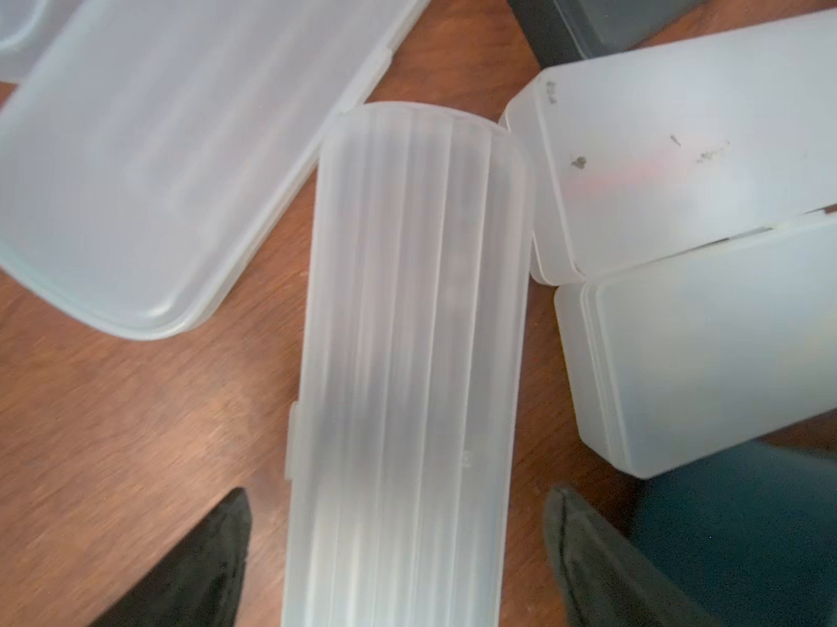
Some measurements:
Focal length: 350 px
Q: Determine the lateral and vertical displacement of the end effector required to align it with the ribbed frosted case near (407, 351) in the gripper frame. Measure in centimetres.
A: Right: 0.1 cm; up: 2.8 cm
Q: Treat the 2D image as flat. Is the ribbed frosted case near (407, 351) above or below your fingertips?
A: Above
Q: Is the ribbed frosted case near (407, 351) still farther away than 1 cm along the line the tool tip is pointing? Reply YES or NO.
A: YES
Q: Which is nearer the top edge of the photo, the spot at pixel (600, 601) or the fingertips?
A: The fingertips
